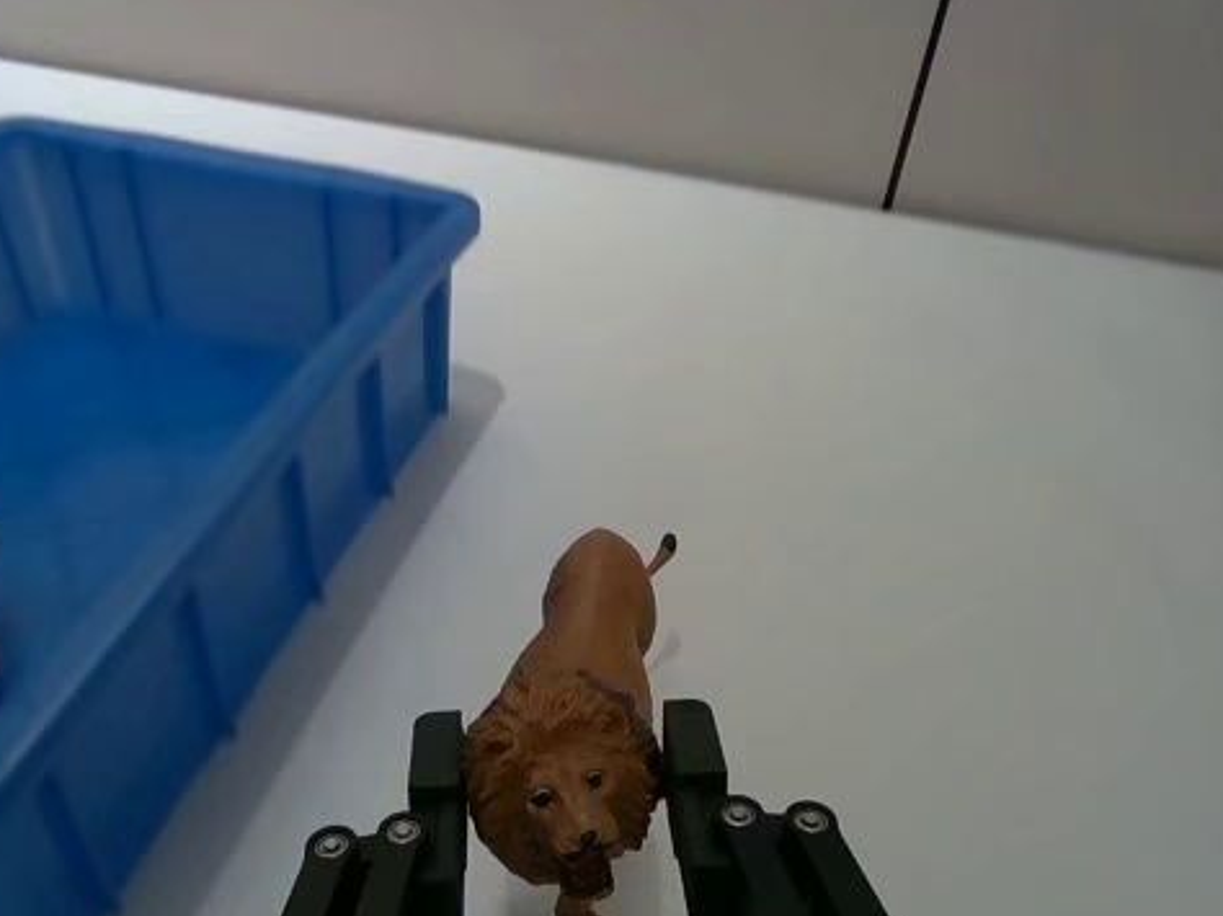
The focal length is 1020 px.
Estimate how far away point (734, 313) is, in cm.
41.6
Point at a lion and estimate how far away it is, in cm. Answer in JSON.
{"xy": [584, 641], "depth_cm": 17.3}
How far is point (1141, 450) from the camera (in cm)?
36.1
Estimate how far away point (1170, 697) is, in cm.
27.6
